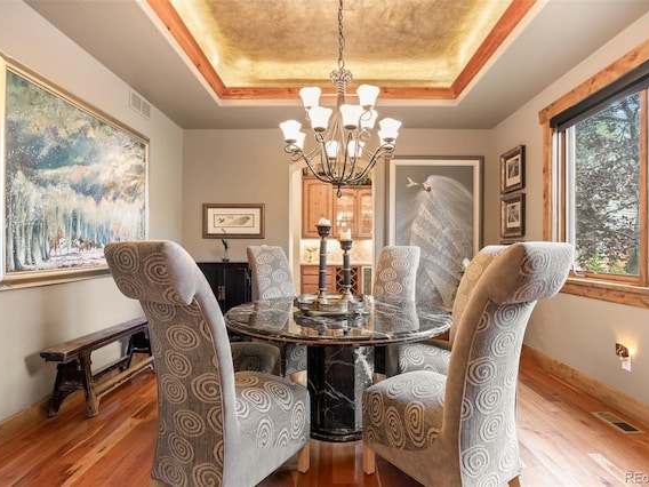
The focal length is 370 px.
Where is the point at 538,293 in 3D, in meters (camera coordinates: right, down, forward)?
(0.68, 0.16, 1.18)

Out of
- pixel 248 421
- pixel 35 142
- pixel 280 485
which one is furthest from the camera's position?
pixel 35 142

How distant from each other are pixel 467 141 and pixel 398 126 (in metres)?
2.31

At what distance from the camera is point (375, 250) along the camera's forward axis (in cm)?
444

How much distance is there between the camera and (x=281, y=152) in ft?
14.7

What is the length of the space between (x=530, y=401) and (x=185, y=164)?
421 cm

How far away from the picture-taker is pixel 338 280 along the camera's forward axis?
21.7 feet

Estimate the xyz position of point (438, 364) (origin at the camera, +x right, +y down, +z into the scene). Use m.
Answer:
(0.65, 0.69, 2.13)

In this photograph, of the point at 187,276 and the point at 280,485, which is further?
the point at 280,485

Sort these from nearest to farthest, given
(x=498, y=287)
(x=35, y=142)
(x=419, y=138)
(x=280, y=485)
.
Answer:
(x=498, y=287)
(x=280, y=485)
(x=35, y=142)
(x=419, y=138)

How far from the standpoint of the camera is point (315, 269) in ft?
21.6

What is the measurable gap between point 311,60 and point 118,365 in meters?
3.03

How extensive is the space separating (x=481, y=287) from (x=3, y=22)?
2.77m

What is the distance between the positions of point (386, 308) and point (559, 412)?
4.44 ft

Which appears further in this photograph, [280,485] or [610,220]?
[610,220]

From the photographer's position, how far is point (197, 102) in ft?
12.0

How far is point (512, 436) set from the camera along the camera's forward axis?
1427 millimetres

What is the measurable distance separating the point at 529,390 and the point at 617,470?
3.34ft

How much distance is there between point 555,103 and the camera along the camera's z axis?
3.11 meters

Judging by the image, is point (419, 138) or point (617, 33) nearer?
point (617, 33)

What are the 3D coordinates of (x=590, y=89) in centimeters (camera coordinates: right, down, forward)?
(195, -113, 270)

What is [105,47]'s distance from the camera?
268 cm

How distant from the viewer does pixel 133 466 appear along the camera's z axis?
1.82 metres
